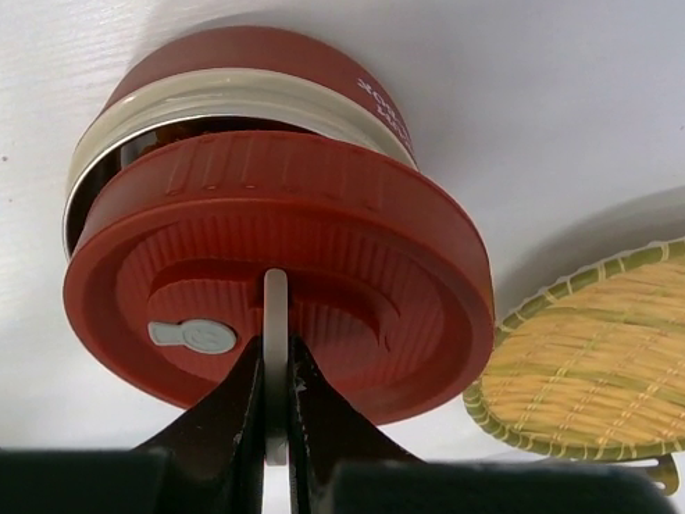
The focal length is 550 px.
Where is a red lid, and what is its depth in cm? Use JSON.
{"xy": [382, 260], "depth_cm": 12.5}
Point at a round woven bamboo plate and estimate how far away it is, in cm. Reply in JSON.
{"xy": [612, 367], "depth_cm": 27.9}
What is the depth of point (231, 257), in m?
0.132
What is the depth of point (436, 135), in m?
0.193
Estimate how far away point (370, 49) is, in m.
0.172
